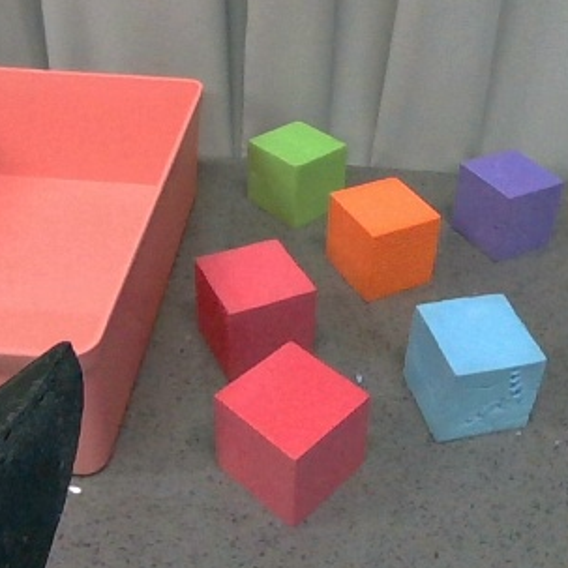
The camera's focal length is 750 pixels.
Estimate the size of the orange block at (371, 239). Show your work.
True size ≈ 9.1 cm
Edge pixels: (329, 253), (440, 218)
Size in pixels = sqrt((440 - 329)^2 + (253 - 218)^2) = 116 px
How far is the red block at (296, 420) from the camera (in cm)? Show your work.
True size ≈ 8.2 cm
Edge pixels: (236, 481), (342, 375)
Size in pixels = sqrt((342 - 236)^2 + (481 - 375)^2) = 150 px
Depth = focal length * true size / size in pixels = 750 * 8.2 / 150 = 41.0 cm
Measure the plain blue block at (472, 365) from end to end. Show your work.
True size ≈ 8.8 cm
Edge pixels: (405, 377), (542, 354)
Size in pixels = sqrt((542 - 405)^2 + (377 - 354)^2) = 139 px
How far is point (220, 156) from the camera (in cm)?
73.0
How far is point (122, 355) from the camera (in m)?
0.421
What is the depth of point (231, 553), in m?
0.380
